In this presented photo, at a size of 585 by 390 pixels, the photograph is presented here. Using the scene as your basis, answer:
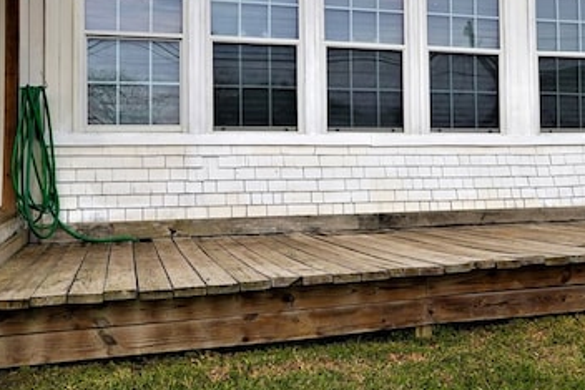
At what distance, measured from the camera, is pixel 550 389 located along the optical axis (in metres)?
2.53

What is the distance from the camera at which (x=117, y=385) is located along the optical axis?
2.67 metres

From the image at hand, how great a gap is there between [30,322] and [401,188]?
9.81ft

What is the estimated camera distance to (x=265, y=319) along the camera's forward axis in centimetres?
305

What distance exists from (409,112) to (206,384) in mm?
3034

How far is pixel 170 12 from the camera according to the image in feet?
15.0

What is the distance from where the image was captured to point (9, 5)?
4241 mm

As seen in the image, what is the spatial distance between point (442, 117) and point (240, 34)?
5.99ft

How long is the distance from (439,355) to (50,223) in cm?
288

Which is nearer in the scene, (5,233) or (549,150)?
(5,233)

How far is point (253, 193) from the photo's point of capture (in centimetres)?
471

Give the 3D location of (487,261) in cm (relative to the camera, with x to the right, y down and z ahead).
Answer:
(106, 36, 324)

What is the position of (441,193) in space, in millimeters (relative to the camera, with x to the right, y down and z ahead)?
(1245, -15, 4975)

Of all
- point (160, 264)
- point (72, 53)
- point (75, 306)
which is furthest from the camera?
point (72, 53)

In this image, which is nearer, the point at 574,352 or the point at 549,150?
the point at 574,352

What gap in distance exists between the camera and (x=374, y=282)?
317 cm

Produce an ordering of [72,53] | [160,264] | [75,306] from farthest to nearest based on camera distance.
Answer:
1. [72,53]
2. [160,264]
3. [75,306]

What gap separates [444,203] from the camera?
498 centimetres

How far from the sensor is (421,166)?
195 inches

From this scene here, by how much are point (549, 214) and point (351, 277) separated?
9.37 feet

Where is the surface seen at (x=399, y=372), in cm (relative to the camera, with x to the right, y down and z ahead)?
(49, 79, 276)

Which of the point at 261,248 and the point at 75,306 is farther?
the point at 261,248

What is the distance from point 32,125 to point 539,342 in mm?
3539
